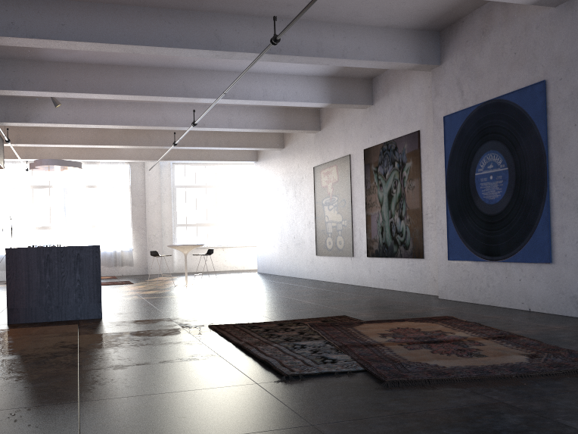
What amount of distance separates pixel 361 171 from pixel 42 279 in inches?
265

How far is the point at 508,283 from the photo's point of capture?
330 inches

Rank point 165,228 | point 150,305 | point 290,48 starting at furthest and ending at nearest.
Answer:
1. point 165,228
2. point 150,305
3. point 290,48

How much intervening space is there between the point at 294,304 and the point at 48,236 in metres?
14.3

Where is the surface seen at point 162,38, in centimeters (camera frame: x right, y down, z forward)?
(-162, -228, 872)

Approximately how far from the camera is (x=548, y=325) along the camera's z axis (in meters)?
6.64

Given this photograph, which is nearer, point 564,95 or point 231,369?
point 231,369

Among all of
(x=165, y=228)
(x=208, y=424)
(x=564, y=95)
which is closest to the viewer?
(x=208, y=424)

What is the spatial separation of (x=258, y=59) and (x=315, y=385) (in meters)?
5.36

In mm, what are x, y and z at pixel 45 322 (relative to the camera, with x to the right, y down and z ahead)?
(-3096, 1343, 8621)

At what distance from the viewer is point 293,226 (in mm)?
17639

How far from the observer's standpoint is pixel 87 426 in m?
3.47

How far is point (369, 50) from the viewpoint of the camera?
9.58 meters

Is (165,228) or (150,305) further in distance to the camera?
(165,228)

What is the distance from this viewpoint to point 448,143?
31.9 feet

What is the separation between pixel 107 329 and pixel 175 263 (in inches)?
611

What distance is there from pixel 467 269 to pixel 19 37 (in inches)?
256

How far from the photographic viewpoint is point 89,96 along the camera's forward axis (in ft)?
37.5

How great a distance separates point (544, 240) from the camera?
770 centimetres

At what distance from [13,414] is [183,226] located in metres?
19.6

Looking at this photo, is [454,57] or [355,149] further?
[355,149]

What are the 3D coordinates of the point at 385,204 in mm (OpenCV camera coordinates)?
(1775, -222, 12276)

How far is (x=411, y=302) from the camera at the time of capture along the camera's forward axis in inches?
375
